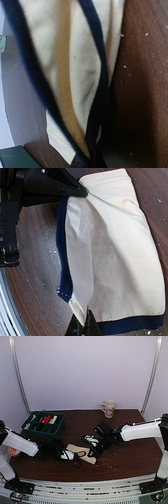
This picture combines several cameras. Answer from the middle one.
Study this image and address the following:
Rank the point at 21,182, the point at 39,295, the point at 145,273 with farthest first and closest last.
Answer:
the point at 39,295
the point at 145,273
the point at 21,182

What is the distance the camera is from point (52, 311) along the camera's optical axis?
0.509 ft

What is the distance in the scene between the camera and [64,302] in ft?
0.496

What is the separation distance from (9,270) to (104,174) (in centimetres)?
23.2

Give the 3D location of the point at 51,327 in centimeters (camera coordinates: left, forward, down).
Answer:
(4.8, 15.3, 11.5)

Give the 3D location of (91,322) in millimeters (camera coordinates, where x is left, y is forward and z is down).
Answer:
(-5, 69, 47)

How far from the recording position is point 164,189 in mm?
124

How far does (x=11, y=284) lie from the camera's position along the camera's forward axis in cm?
18.8

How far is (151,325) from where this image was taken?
110 millimetres

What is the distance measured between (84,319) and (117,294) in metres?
0.068

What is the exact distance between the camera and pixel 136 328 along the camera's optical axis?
0.380 feet

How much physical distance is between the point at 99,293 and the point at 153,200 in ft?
0.453

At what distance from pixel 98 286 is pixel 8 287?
0.178 m

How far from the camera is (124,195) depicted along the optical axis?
136 mm

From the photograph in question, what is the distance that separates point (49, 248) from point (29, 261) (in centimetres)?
4.5

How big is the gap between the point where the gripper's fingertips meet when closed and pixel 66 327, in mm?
80

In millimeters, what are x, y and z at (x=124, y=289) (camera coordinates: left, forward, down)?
(-47, 128, 43)

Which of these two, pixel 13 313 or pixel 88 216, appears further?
pixel 13 313

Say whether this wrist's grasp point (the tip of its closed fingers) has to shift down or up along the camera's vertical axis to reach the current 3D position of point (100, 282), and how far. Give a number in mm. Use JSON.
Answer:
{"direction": "up", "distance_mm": 18}

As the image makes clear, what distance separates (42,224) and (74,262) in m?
0.097

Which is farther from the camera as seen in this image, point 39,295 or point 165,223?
point 39,295

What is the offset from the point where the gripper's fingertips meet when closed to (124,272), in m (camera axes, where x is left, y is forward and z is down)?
(-0.047, 0.036, -0.031)

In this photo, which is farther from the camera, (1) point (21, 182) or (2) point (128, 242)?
(2) point (128, 242)

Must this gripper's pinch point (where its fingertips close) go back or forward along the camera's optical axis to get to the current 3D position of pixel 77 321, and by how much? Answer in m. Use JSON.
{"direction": "back", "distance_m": 0.021}

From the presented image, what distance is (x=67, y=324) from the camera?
0.479 ft

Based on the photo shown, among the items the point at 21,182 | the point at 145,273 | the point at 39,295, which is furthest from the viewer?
the point at 39,295

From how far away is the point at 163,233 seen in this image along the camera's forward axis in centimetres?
12.2
